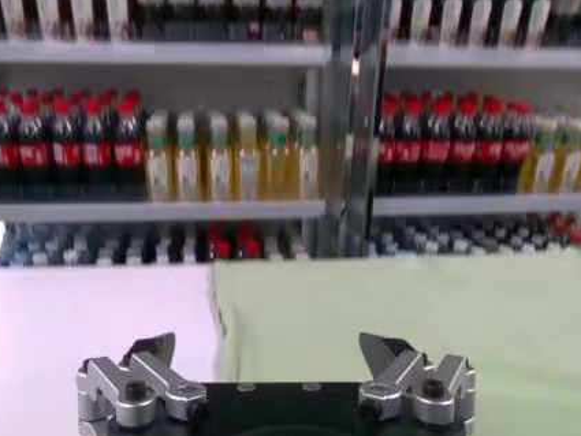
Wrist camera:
Q1. Depth estimate for the spot at (399, 25), please. In inches, please.
A1. 43.6 in

Q2. Compute the depth of the spot at (443, 7) in camera coordinates. In inches, please.
A2. 43.6 in

Q3. distance camera the spot at (464, 34)
In inches, please.
A3. 45.1 in

Q4. In terms of distance to the camera, which is greater: the spot at (14, 417) or the spot at (189, 12)?
A4. the spot at (189, 12)

